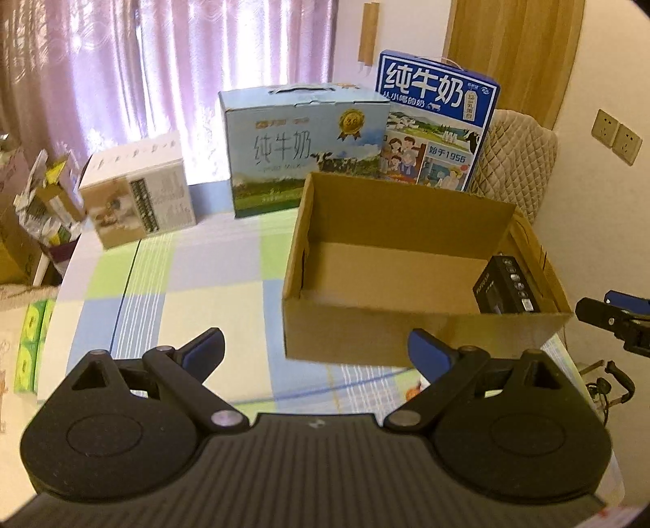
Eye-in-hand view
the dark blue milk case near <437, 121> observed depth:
49.4 centimetres
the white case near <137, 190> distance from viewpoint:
40.1 centimetres
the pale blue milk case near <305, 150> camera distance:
46.7 centimetres
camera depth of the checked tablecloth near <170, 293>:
40.1 centimetres
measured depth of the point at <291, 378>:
33.4 centimetres
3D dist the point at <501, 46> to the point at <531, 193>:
47.4 centimetres
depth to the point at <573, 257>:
70.3 centimetres
